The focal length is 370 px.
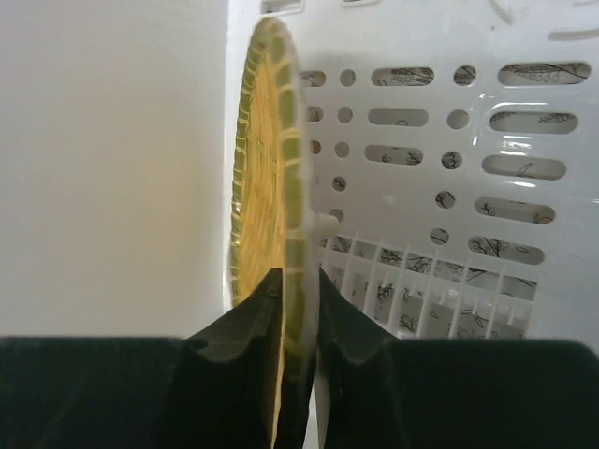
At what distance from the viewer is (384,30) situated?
17.4cm

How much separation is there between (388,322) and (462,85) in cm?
12.2

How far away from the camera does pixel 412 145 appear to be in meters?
0.177

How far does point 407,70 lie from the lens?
6.76 inches

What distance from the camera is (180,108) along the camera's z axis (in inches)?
8.50

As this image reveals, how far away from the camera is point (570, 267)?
0.149 metres

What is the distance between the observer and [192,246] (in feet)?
0.803

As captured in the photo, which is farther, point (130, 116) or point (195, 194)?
point (195, 194)

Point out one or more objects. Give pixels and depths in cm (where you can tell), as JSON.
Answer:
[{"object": "slotted floor", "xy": [440, 224], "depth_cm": 17.6}, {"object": "plate", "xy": [265, 178]}]

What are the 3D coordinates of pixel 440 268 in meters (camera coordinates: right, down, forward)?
(0.069, 0.020, 0.180)

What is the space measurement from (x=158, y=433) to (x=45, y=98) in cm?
18.3

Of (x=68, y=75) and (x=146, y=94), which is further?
(x=146, y=94)

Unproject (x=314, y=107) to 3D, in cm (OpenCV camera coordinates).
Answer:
(0.8, -6.8, 20.4)

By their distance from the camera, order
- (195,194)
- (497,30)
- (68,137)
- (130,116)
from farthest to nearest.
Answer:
(195,194), (130,116), (68,137), (497,30)

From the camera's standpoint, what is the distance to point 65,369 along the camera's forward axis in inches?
1.30

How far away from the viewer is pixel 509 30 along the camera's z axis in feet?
0.478

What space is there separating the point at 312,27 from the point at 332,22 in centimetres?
1.3

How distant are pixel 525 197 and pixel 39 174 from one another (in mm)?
216
